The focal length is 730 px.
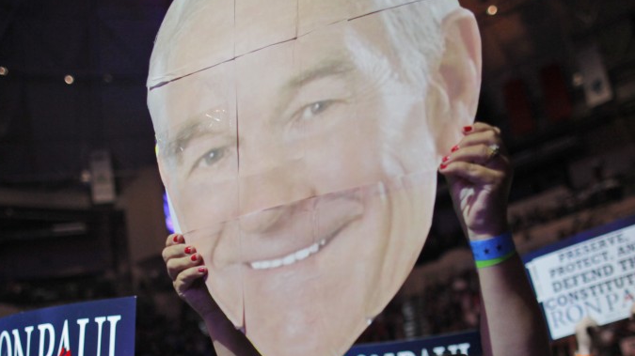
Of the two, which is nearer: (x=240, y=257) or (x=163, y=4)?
(x=240, y=257)

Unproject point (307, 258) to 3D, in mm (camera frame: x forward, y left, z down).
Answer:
(1820, 26, 203)

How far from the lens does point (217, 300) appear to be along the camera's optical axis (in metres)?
1.87

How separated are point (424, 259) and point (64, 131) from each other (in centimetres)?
882

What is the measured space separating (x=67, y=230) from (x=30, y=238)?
111 cm

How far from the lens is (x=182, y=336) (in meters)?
15.4

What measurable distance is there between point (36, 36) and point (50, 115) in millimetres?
1808

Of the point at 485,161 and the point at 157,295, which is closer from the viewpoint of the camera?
the point at 485,161

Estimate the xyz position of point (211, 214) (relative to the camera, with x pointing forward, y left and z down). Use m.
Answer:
(1.94, 0.28, 0.10)

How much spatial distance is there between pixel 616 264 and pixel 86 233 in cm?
1910

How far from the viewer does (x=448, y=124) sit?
1767 millimetres

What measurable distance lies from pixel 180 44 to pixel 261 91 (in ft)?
1.14

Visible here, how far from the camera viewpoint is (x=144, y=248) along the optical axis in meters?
17.8

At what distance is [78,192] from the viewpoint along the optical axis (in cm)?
1987

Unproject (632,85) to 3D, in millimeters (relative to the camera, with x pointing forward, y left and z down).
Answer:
(17143, -7271, -2112)

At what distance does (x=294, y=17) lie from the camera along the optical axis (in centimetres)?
195

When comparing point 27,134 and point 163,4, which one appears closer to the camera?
point 163,4

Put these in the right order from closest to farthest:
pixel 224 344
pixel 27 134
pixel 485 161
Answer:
pixel 485 161 → pixel 224 344 → pixel 27 134

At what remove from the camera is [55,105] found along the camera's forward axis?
15716mm

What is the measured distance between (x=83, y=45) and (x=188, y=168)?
13.5 meters

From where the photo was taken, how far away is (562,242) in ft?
11.5

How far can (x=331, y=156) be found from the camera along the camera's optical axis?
5.95 feet

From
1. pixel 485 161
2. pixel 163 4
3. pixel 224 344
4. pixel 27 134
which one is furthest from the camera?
pixel 27 134
